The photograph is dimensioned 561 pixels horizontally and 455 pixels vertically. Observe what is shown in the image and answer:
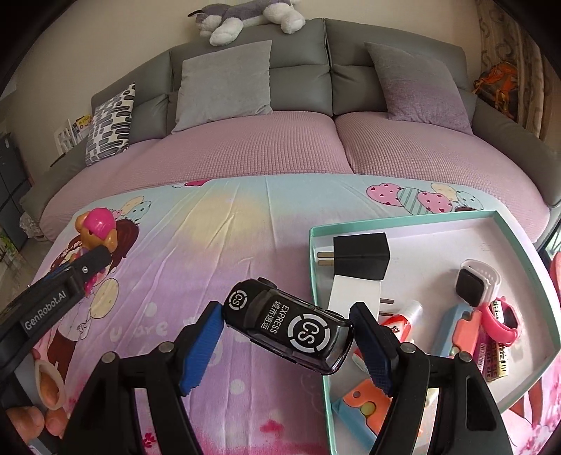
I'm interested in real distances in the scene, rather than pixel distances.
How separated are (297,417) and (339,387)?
4.0cm

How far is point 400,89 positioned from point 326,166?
0.518 meters

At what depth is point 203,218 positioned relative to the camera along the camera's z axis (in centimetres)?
28.9

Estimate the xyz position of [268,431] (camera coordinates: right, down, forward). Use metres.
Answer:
(-0.013, 0.141, 0.120)

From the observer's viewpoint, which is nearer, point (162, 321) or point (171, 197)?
point (162, 321)

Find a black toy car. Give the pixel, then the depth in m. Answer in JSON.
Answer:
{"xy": [288, 324], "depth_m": 0.095}

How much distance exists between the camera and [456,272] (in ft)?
0.600

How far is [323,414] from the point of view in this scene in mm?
127

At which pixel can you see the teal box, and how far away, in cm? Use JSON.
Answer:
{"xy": [418, 257], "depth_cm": 20.5}

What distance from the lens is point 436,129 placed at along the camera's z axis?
0.508 metres

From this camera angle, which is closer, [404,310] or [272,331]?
[272,331]

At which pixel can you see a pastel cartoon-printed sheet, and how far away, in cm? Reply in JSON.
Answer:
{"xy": [224, 245], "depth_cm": 25.4}

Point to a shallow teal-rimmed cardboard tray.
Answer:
(526, 252)

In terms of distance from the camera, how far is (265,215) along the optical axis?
0.280 meters

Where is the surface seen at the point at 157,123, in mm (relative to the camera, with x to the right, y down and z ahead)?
(-635, -619, 807)

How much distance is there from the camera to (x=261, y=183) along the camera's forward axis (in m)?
0.338

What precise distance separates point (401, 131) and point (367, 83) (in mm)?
351

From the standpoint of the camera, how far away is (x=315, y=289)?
0.180 metres

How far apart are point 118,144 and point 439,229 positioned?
122.0 centimetres

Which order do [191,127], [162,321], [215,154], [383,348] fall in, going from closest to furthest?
[383,348] → [162,321] → [215,154] → [191,127]

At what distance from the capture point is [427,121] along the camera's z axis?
550 millimetres
